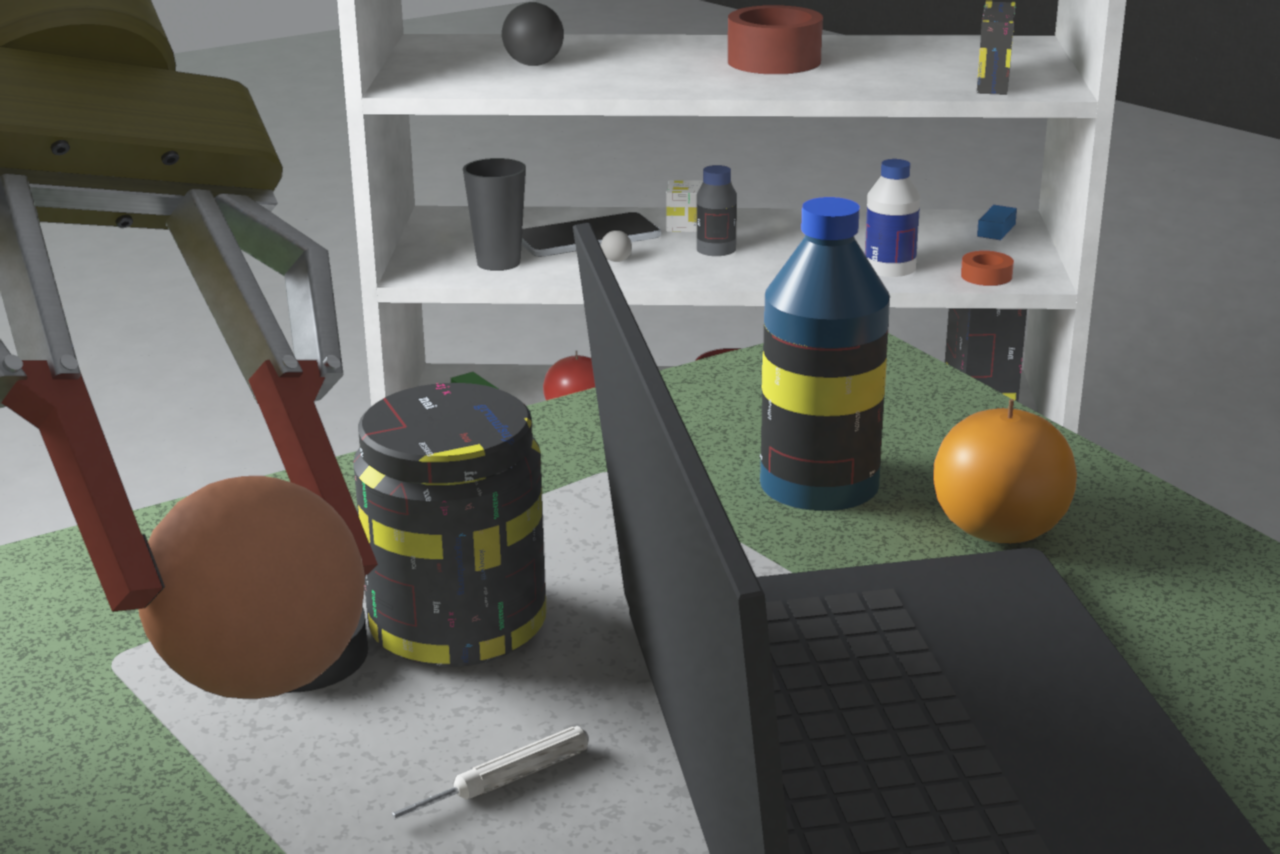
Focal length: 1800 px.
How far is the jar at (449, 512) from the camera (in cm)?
85.6
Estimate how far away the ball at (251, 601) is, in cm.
44.4
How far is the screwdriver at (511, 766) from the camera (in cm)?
79.3
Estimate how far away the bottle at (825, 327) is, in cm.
98.3
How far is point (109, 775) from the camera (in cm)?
78.0
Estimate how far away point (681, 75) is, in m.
1.85
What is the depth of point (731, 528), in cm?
55.5
